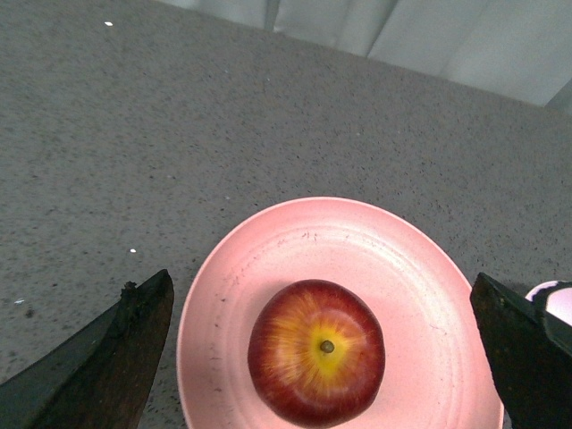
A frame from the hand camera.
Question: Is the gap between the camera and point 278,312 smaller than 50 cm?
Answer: yep

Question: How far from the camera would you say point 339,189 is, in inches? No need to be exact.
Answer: 13 in

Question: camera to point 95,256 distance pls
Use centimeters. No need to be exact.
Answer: 26 cm

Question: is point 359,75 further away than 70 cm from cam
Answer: nope

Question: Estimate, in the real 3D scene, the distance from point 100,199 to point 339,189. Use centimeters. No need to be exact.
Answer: 21 cm

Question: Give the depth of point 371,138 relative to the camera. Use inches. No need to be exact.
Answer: 15 in

